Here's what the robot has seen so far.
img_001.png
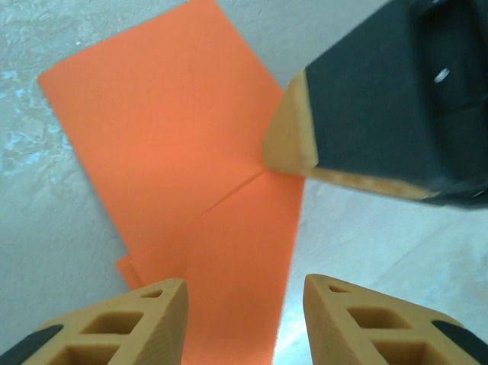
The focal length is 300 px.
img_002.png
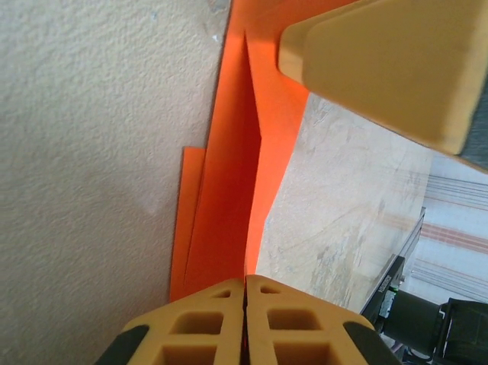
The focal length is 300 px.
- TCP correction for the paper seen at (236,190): left by 0 cm and up by 2 cm
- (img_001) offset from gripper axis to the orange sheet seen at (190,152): left by 3 cm and up by 2 cm
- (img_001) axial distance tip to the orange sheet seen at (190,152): 8 cm
